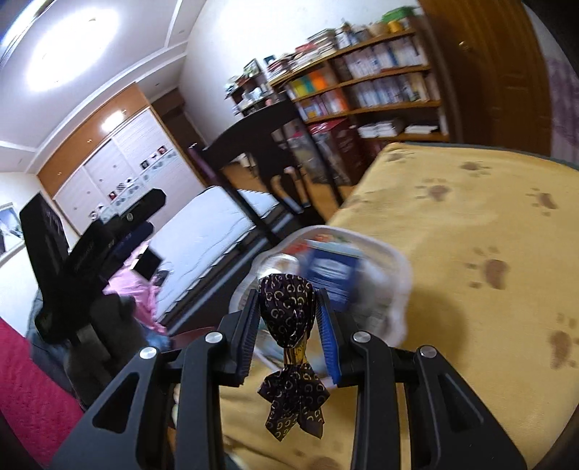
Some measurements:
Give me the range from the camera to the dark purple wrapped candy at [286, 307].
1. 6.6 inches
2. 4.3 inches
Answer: 2
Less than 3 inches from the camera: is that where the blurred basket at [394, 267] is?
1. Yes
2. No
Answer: 2
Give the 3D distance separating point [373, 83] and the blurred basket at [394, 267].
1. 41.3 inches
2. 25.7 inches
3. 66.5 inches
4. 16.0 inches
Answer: 3
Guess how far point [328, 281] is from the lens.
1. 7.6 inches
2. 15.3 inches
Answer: 1
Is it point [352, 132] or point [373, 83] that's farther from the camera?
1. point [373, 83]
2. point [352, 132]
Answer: 2
